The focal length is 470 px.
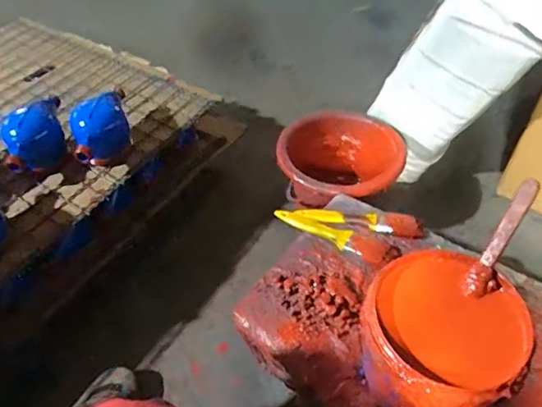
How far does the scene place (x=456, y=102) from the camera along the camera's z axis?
853 mm

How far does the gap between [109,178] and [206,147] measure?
22.3 centimetres

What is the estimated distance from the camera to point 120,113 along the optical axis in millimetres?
710

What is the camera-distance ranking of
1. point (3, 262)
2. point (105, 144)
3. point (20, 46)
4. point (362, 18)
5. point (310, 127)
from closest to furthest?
point (3, 262) < point (105, 144) < point (310, 127) < point (20, 46) < point (362, 18)

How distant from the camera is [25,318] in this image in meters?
0.619

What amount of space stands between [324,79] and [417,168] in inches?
39.50

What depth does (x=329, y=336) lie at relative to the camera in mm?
540

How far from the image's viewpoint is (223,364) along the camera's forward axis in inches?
28.40

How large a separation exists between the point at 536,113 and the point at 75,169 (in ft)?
2.477

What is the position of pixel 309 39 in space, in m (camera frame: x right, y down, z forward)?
(0.144, -0.618, 1.762)

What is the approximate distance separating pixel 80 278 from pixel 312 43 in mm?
1372

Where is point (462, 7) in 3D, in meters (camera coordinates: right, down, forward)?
(0.264, -0.270, 0.643)

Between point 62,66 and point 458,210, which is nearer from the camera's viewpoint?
point 62,66

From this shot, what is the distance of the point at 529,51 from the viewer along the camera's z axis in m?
0.641

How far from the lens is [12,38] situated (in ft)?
3.113

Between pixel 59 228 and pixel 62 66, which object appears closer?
pixel 59 228

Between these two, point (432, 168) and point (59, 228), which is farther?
point (432, 168)

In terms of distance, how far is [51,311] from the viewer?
654mm

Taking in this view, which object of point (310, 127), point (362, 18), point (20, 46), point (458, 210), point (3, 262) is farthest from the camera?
point (362, 18)

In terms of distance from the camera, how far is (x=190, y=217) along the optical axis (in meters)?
0.907

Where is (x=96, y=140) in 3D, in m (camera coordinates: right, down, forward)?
(-0.260, -0.094, 0.696)

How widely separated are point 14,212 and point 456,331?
602mm

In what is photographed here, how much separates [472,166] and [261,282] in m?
0.640
